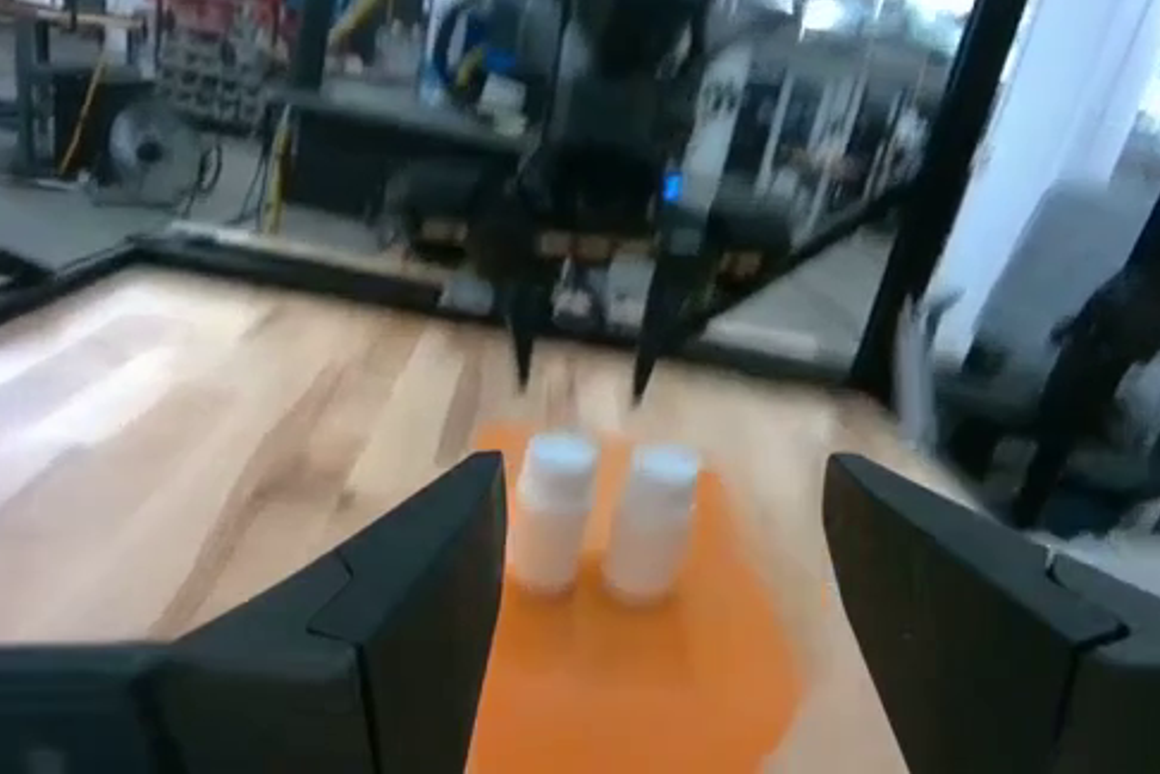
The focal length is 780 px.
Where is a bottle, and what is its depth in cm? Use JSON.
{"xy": [652, 519], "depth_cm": 39.5}
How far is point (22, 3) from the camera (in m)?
3.483
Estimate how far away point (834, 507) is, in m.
0.103
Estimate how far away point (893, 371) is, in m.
0.780
